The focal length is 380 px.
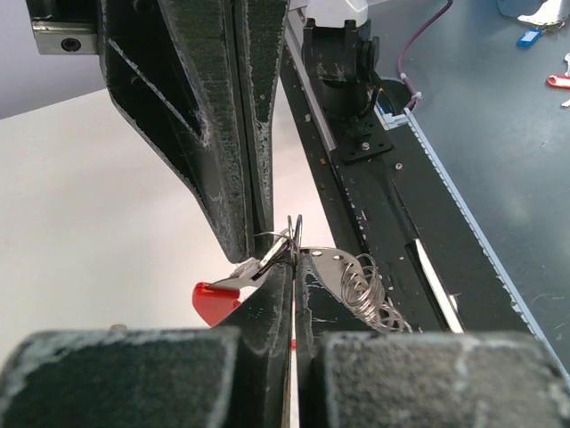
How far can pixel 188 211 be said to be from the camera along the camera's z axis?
52.8cm

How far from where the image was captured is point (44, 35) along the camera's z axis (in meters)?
0.125

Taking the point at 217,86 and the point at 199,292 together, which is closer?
the point at 217,86

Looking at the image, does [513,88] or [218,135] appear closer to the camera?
[218,135]

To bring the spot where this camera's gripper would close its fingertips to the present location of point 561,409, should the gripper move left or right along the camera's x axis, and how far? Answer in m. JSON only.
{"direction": "right", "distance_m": 0.018}

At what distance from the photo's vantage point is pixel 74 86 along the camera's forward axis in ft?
2.549

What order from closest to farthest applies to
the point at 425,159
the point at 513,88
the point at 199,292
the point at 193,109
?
the point at 193,109, the point at 199,292, the point at 425,159, the point at 513,88

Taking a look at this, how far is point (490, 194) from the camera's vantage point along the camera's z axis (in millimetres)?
448

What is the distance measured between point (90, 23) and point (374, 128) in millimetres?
449

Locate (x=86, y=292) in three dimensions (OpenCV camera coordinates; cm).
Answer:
(-25.0, 9.9, 49.0)

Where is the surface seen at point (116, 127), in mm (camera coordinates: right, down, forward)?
(-287, -148, 660)

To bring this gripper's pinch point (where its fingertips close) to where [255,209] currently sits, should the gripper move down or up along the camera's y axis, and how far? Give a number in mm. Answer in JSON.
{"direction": "up", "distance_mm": 20}

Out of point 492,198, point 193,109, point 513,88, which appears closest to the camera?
point 193,109

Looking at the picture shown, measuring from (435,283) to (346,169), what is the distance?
18.8 centimetres

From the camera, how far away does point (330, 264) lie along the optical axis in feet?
0.496

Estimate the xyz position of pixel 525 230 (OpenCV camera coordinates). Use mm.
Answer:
(269, 18, 414)

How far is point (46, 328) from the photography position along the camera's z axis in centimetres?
47.2

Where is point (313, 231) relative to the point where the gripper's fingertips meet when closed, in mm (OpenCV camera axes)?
(31, 3, 326)

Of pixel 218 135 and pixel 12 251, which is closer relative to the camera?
pixel 218 135

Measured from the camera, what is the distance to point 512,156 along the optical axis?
1.543ft

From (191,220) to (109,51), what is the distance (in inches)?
16.00

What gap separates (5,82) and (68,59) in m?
0.130

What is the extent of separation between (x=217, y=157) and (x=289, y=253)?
48 mm

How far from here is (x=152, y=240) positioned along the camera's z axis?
51.4 cm

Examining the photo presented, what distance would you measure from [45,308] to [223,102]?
0.502 meters

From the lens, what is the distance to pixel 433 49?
0.609 meters

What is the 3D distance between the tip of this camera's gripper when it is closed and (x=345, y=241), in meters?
0.321
